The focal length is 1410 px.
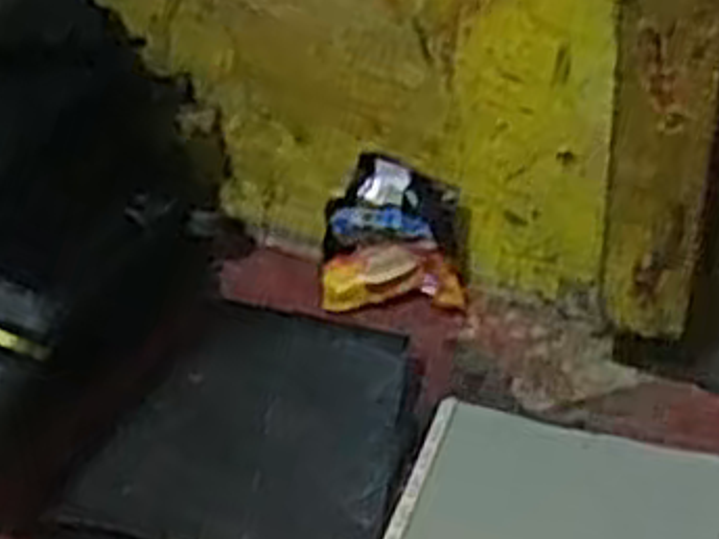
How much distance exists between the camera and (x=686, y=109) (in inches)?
31.92

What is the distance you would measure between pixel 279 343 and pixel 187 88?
207 millimetres

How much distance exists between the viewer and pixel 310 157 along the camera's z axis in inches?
40.72

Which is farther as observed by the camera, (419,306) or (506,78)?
(419,306)

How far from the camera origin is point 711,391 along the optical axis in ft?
3.06

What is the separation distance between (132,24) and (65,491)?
0.35 meters

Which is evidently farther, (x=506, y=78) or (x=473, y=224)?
(x=473, y=224)

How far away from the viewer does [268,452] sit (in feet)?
2.89

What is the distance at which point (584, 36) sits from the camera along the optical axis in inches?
33.53

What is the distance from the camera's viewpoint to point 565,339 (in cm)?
98.8

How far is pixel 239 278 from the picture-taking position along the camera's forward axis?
1.05m

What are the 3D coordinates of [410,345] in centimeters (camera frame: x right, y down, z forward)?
(3.5, 5.1, 96.3)

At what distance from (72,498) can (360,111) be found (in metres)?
0.32

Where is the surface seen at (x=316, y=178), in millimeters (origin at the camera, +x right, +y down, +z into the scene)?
(-29, -66, 1044)

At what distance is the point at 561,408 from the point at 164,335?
0.26 m

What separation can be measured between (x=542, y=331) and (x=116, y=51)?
350mm

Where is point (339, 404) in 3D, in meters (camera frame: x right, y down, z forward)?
(-0.011, 0.087, 0.924)

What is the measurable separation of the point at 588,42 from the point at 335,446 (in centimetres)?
29.6

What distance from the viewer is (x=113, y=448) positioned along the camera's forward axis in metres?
0.84

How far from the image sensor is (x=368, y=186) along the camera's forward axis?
39.53 inches
